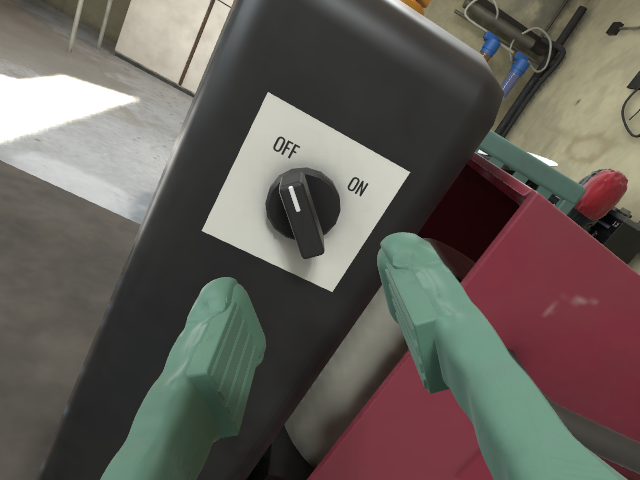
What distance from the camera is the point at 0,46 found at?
2185 mm

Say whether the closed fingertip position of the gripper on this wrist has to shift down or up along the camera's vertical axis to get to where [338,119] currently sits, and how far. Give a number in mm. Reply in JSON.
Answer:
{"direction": "up", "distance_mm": 73}

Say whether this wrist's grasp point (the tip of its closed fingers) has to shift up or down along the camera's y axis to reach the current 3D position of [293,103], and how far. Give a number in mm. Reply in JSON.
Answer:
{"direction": "up", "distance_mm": 79}

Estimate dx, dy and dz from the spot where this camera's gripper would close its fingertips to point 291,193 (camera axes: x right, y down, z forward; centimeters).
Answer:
(-1.2, -3.8, 4.5)

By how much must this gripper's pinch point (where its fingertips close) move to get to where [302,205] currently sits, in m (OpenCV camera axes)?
(-0.007, -0.033, 0.048)

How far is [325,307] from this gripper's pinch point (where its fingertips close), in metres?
0.10

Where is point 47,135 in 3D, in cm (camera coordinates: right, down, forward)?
(-104.8, -40.2, 164.9)

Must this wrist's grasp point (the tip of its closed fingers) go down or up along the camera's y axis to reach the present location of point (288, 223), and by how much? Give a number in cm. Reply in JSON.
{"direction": "up", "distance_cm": 2.6}

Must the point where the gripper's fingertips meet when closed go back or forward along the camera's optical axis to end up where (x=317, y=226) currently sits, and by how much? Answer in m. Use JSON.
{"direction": "forward", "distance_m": 0.055}

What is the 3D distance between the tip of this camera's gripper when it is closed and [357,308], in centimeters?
11.3

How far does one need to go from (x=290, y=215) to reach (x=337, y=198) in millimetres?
29

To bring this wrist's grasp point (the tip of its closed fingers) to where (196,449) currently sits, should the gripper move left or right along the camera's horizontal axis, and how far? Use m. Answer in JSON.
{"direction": "left", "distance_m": 0.027}

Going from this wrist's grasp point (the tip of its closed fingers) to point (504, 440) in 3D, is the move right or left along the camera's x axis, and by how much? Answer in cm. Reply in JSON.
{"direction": "right", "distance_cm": 2.9}

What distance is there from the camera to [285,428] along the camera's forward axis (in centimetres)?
39.6

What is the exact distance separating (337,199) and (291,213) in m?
0.03

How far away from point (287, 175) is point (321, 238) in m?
0.03

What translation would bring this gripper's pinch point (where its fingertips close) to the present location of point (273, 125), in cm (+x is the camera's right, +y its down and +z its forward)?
(-2.1, -7.0, 6.1)

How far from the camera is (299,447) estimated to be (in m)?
0.38

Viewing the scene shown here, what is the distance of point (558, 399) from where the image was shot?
0.24 meters

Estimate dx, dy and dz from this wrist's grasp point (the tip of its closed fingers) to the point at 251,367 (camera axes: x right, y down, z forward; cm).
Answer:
(-2.0, 1.8, -1.0)
